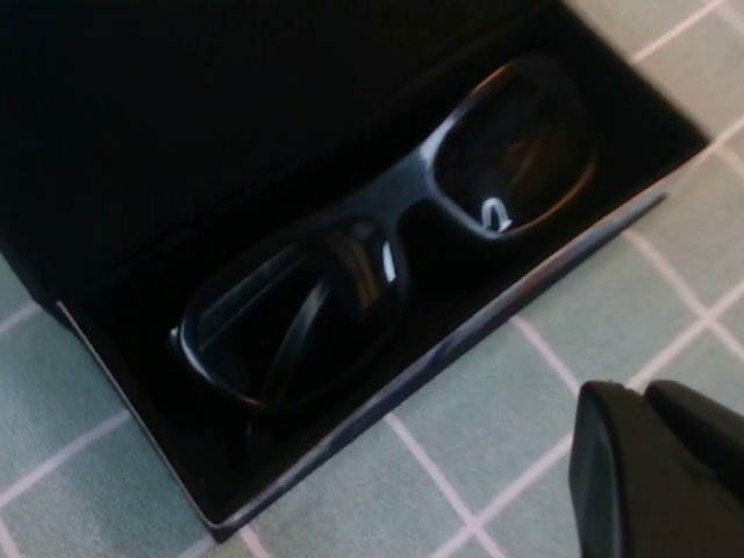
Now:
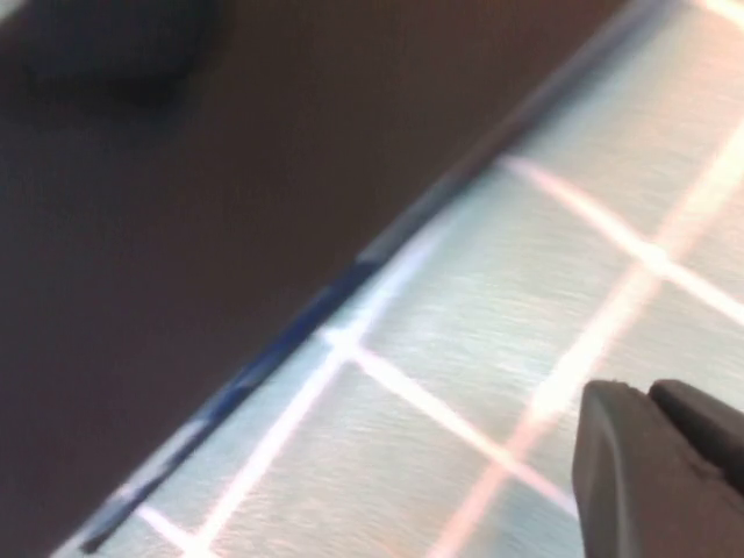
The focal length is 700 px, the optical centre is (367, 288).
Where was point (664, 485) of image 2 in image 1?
on the gripper
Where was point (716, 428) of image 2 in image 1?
on the gripper
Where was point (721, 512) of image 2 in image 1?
on the gripper
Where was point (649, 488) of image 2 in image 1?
on the gripper
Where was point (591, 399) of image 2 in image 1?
on the gripper
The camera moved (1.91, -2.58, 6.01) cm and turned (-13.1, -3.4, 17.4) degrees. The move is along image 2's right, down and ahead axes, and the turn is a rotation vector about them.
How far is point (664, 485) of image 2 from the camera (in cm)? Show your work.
In image 1: it moves with the camera, so can't triangulate
Estimated depth ≈ 8.0 cm
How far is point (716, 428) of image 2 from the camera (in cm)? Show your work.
In image 1: it moves with the camera, so can't triangulate
Estimated depth ≈ 9.4 cm
